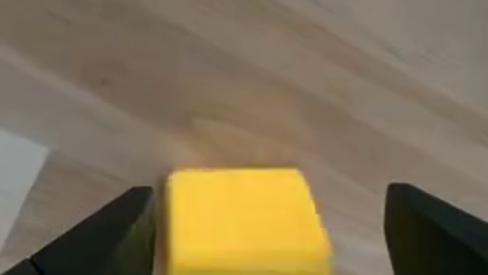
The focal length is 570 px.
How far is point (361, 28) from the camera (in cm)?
11.6
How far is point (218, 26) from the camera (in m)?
0.114
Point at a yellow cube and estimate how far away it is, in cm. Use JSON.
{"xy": [244, 267], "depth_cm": 9.6}
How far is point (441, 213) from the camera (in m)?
0.090
